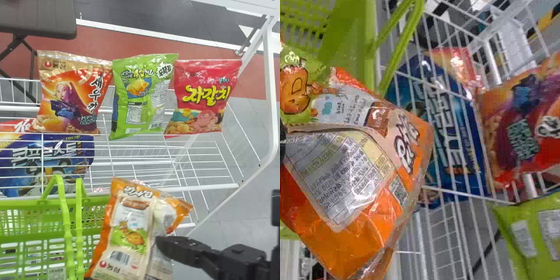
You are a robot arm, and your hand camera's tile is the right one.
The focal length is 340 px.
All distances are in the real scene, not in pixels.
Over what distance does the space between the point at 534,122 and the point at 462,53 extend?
243mm

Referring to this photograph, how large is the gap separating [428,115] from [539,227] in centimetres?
23.3

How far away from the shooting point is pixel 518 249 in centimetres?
40.0

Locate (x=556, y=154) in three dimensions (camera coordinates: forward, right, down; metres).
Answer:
(0.422, 0.163, 0.017)

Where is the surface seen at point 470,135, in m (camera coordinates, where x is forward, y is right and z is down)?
(0.533, 0.076, -0.006)

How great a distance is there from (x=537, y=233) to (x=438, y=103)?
0.827 feet

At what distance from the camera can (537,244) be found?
1.252ft

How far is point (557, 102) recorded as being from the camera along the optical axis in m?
0.42

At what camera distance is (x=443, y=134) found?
1.744ft

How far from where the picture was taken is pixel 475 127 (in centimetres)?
53.7

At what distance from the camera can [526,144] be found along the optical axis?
43.4cm

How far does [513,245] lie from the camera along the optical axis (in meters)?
0.41

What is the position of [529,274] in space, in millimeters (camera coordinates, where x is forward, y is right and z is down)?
(383, 121, 149)

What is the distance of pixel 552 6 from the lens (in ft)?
6.97

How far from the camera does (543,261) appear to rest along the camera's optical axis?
373mm
